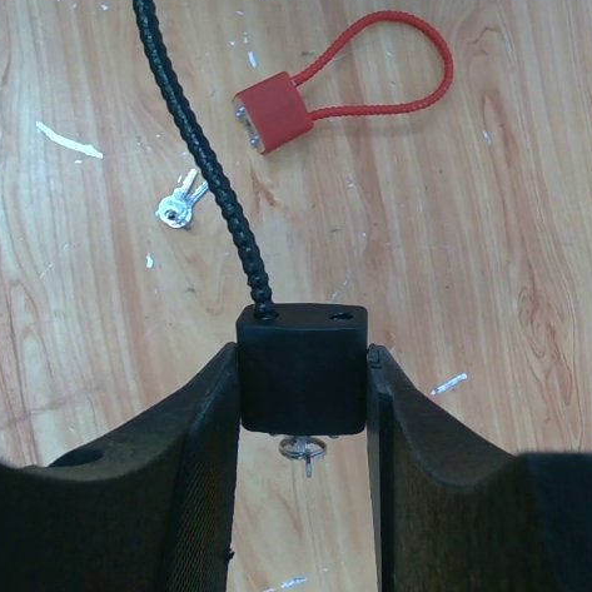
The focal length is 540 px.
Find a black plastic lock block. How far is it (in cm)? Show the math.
Location: (303, 348)
Edge pixels: (302, 304), (302, 434)
Apparent size = 434 - 304 = 130 px
Real size ≈ 3.4 cm
Depth = focal length × real size / apparent size = 540 × 3.4 / 130 = 14.1 cm
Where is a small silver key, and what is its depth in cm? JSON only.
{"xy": [174, 207], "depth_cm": 28.3}
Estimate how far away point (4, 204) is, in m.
0.261
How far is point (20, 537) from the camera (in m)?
0.045
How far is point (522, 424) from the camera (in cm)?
34.2
